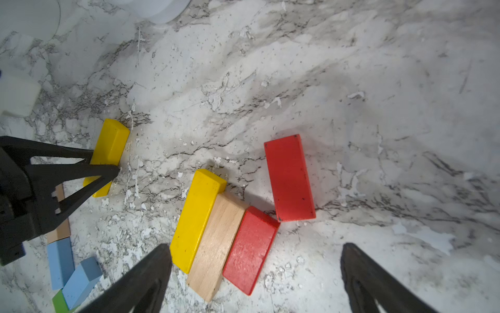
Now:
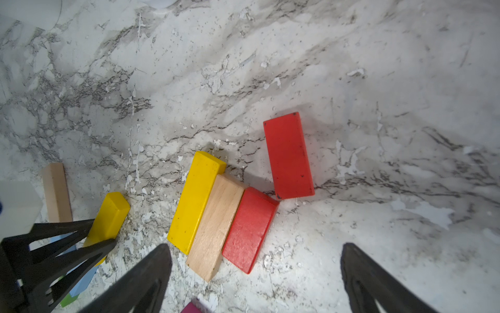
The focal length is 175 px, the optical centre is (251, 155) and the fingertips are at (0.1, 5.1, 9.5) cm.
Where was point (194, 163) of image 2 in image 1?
[194, 181]
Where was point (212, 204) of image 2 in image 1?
[212, 223]
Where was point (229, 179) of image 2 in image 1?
[230, 198]
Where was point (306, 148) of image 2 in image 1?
[307, 169]
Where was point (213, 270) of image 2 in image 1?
[214, 290]
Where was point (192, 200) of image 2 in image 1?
[192, 218]
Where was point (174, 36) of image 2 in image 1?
[174, 52]
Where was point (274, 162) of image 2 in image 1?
[275, 183]
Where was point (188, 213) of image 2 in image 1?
[188, 232]
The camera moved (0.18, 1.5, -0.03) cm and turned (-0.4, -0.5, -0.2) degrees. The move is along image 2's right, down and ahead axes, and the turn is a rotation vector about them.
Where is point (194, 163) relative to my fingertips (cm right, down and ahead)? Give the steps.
Match in image 1: (194, 181)
Lens distortion: small, but non-square pixels can throw off triangulation
Depth: about 16.9 cm
Right of the camera = (x - centre x) * depth / focal length = (194 - 251) * 16.9 / 175 = -5.5 cm
Down from the camera = (y - centre y) * depth / focal length = (163 - 155) * 16.9 / 175 = 0.8 cm
Offset = (right, down, depth) - fingertips = (-5.5, 0.8, 16.9) - (0.1, 5.1, 9.5) = (-5.6, -4.3, 7.4) cm
Is that point where the fingertips would close? no
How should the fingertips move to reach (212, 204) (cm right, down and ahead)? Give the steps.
Match in image 1: (212, 223)
Lens distortion: small
Without the rotation = (212, 223) rotated by (0.4, 0.5, 0.2) degrees = (213, 221)
Shift in y = 221 - 204 = 17 px
Pixels from centre = 221 - 155 = 66 px
Depth = (focal length * move down - pixels from centre * move ahead) / shift = (175 * 1.5 - 66 * (-0.03)) / 17 = (262.5 - (-1.98)) / 17 = 264.48 / 17 = 15.6 cm
Right of the camera: about -3.4 cm
Down from the camera: about 4.0 cm
Offset = (right, down, depth) - fingertips = (-3.4, 4.0, 15.6) - (0.1, 5.1, 9.5) = (-3.5, -1.1, 6.1) cm
Is that point where the fingertips would close? no
